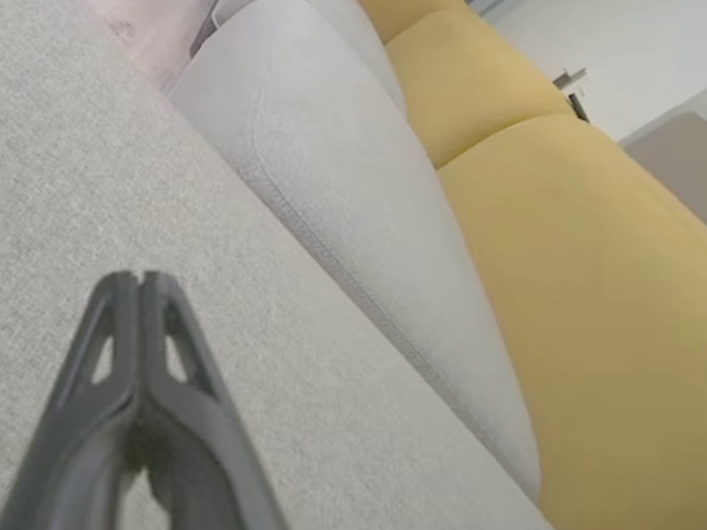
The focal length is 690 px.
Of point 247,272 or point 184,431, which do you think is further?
point 247,272

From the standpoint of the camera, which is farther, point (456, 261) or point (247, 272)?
point (456, 261)

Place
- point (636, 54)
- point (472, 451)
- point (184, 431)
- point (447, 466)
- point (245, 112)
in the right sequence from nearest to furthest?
1. point (184, 431)
2. point (447, 466)
3. point (472, 451)
4. point (245, 112)
5. point (636, 54)

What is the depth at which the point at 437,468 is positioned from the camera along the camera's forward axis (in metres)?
0.420

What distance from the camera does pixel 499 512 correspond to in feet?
1.582

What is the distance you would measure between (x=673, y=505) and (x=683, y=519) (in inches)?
0.63

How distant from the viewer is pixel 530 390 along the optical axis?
3.572ft

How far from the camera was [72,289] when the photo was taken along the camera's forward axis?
219 millimetres

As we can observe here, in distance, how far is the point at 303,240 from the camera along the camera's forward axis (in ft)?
2.202

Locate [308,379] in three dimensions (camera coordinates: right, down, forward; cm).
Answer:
(-2.2, 5.3, 33.5)

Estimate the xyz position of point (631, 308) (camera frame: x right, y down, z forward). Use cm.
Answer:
(36.9, 5.8, 111.8)

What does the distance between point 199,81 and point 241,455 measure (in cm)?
98.3

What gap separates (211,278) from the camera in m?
0.309

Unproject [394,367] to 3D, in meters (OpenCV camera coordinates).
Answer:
(0.024, 0.067, 0.484)

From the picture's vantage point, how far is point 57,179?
0.245 meters

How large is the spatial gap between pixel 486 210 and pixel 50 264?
135.3 cm

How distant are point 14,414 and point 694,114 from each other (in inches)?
79.57

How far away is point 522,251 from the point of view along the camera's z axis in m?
1.351

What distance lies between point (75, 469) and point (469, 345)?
78.5 cm

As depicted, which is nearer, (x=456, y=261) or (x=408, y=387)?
(x=408, y=387)

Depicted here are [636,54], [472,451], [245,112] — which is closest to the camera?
[472,451]

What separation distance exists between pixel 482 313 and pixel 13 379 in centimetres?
84.1

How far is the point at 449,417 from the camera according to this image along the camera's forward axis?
0.542 metres
